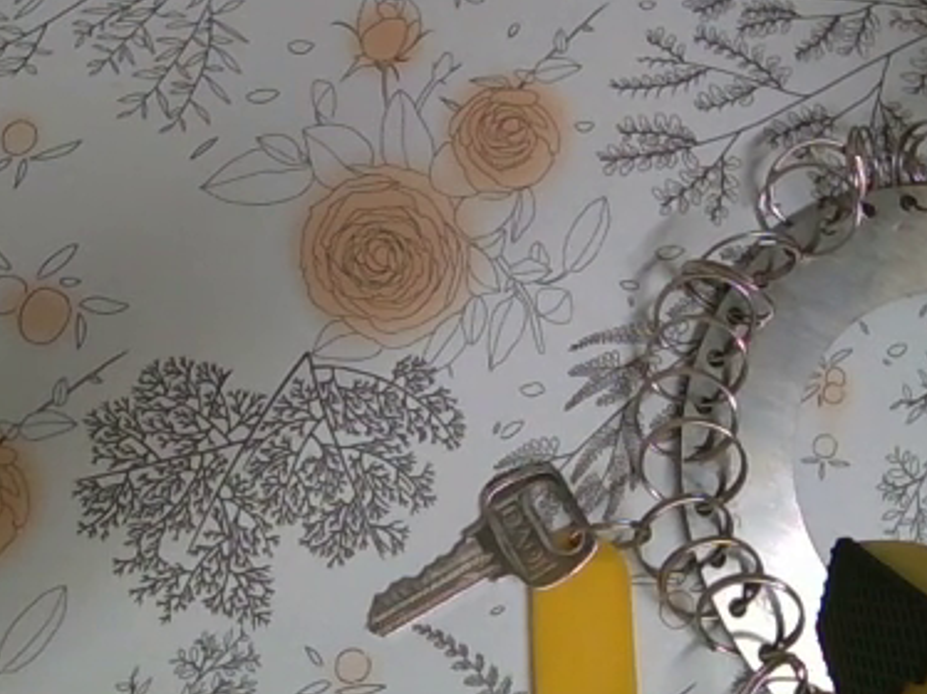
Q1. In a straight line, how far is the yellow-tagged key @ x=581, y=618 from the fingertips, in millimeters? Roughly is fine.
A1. 133mm

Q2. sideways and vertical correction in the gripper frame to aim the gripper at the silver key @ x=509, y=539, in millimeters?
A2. 26mm right; 81mm down

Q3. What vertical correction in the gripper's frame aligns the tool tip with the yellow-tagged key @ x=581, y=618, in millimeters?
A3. 95mm down

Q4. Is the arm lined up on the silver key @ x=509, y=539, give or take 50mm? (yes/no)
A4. no

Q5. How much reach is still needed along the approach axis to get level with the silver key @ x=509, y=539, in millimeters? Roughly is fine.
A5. 93mm

